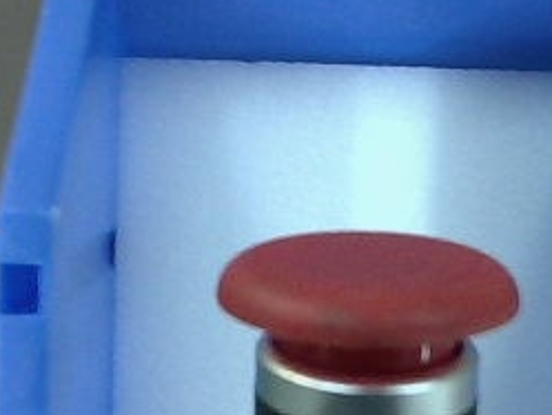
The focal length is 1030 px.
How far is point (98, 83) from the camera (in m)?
0.27
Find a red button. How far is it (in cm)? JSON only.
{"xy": [349, 305], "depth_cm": 13.1}
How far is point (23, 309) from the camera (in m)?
0.21
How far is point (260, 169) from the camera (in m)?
0.32
